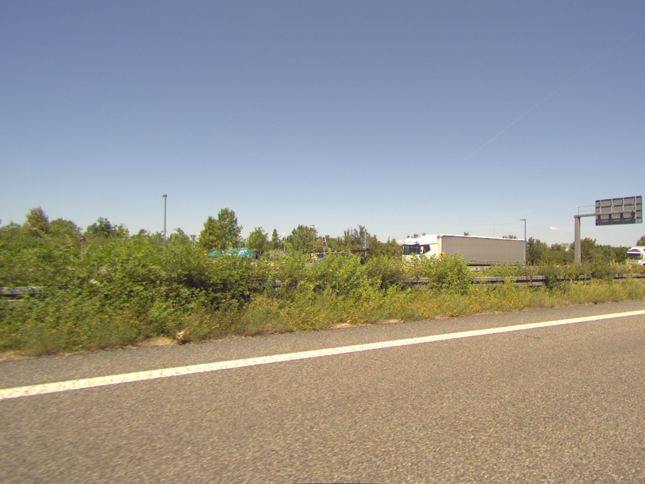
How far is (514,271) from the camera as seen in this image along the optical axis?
11.9 m

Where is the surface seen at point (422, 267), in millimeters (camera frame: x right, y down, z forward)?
(2645, 636, 10317)

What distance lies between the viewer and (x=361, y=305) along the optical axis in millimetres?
8036

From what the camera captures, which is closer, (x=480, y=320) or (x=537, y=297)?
(x=480, y=320)

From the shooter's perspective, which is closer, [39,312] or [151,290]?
[39,312]

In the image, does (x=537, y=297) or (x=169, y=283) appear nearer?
(x=169, y=283)

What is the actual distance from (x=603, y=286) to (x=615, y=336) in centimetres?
698

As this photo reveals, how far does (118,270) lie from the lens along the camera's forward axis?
6871 millimetres

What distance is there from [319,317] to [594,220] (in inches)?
2033

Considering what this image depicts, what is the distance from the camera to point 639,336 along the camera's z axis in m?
6.79

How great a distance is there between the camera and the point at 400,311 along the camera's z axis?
812 cm

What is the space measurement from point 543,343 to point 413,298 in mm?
3028

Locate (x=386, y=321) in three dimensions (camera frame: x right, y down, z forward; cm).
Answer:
(127, 149, 770)

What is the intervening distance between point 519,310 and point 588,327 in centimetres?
199

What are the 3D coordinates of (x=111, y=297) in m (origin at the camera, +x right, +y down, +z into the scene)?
(-3.48, 0.88, 6.73)

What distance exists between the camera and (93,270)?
6.79m

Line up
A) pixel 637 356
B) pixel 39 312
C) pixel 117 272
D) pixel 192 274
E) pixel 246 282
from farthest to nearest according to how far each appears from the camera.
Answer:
pixel 246 282, pixel 192 274, pixel 117 272, pixel 39 312, pixel 637 356

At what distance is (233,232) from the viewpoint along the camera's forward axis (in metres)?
73.3

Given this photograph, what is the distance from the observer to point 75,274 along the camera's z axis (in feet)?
21.7

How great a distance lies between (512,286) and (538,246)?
64.5 m

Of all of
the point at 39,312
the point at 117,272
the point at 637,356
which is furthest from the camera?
the point at 117,272

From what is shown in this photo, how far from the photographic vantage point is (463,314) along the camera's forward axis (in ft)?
28.2

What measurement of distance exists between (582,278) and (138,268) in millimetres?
13841
